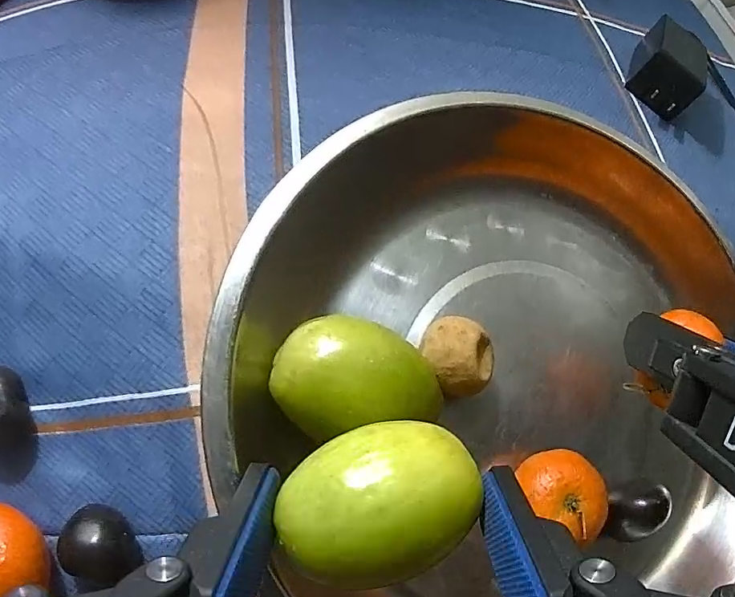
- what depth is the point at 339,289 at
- 0.17 m.
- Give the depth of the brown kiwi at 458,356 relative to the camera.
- 0.15 m.
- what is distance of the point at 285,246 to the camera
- 0.15 m.
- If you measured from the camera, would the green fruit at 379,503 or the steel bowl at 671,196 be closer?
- The green fruit.
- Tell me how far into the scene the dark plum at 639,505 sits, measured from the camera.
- 0.15 m.
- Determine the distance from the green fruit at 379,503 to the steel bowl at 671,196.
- 0.19 m.
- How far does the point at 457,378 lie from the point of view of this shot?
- 0.15 m.
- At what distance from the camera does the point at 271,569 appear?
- 0.11 m.
